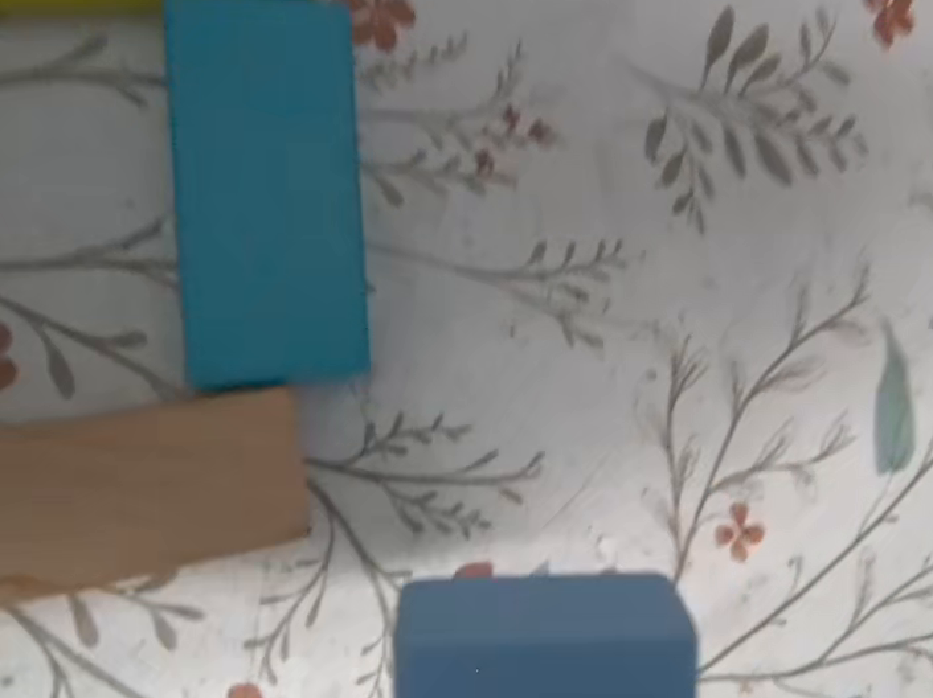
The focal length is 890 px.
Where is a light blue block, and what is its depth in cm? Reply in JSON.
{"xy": [262, 56], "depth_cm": 14.5}
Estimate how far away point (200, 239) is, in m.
0.142
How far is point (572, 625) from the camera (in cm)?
8.1
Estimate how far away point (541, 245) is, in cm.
18.1
